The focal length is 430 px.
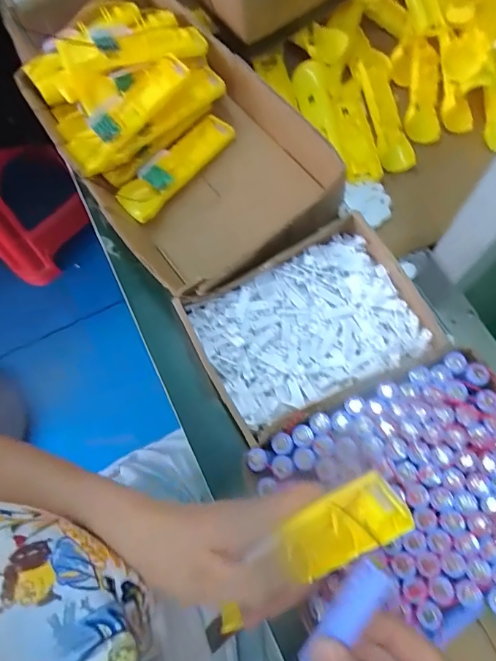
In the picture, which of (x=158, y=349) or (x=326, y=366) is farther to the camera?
(x=158, y=349)

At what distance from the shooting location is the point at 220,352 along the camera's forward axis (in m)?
0.419

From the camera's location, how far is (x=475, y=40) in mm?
536

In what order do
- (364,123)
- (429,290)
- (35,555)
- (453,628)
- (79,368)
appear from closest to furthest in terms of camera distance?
(35,555) < (453,628) < (429,290) < (364,123) < (79,368)

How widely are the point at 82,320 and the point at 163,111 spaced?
783mm

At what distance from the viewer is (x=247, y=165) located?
0.598m

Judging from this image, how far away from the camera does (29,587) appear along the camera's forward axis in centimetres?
24.1

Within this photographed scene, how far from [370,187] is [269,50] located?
0.255 metres

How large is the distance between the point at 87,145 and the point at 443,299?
0.445 m

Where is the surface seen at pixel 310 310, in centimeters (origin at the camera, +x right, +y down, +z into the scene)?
(6.6, -2.1, 44.6)

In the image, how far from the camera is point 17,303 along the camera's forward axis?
1270 mm

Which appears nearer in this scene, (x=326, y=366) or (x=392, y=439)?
(x=392, y=439)

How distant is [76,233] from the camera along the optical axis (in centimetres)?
136.2

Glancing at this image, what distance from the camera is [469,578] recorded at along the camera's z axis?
32.6 centimetres

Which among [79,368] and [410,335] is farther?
[79,368]

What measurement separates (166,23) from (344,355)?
450 millimetres

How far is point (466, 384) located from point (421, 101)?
0.389 metres

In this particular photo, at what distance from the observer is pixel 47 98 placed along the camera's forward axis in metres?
0.560

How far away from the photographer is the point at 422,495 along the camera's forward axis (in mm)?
345

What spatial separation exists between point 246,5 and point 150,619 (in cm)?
59.3

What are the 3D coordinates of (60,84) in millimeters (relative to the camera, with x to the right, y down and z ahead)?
(-222, -294, 521)

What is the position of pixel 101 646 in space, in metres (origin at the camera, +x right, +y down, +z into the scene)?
(-0.084, 0.181, 0.248)

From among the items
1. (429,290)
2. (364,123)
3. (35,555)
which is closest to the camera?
(35,555)
